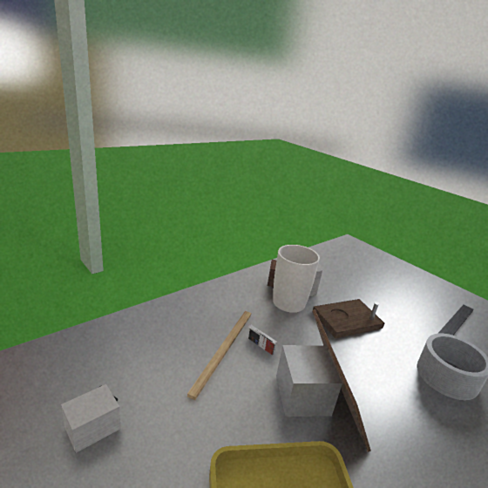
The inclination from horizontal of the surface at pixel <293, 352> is 0 degrees.
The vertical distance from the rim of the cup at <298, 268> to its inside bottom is 104 millimetres.
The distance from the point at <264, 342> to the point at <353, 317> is 190 millimetres.
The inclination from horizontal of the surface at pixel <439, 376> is 90 degrees.
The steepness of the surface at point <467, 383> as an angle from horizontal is 90 degrees.
